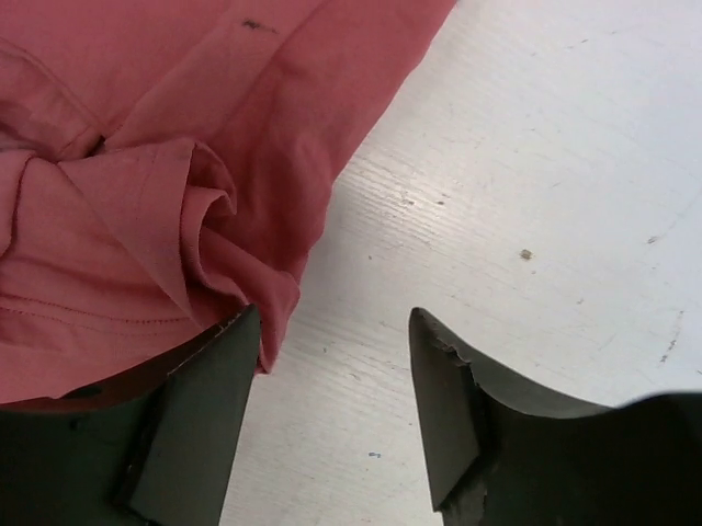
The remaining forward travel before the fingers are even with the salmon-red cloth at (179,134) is 70 mm.
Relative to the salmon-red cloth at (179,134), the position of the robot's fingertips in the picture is lower.
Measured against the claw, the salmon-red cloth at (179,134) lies left.
